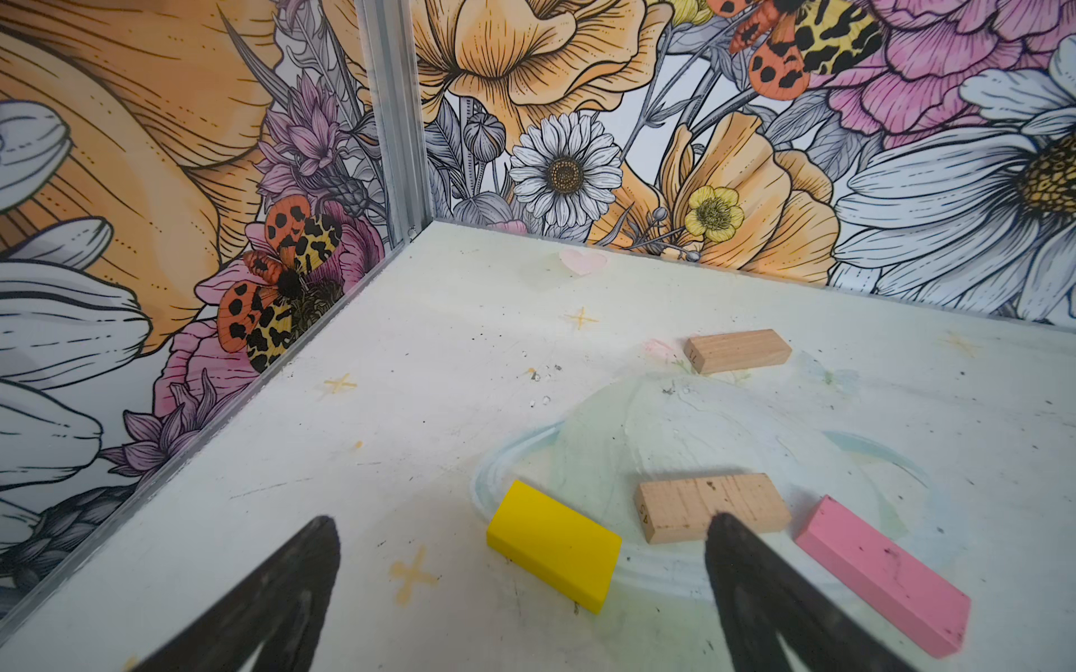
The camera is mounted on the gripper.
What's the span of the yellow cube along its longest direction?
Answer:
6.0 cm.
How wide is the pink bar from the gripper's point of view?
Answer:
3.0 cm.
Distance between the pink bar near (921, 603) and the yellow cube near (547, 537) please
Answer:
16.8 cm.
